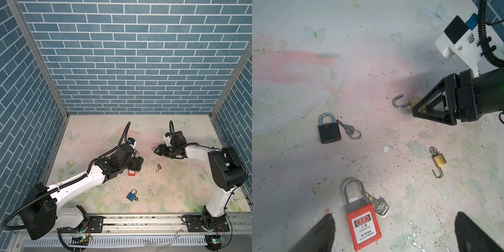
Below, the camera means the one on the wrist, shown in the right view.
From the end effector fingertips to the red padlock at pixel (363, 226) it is 13.0cm.
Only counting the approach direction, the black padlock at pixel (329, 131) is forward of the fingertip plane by 15.9cm.
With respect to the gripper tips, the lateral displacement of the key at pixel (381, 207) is 1.7cm left.
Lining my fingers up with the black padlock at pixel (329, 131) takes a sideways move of 10.6cm left.
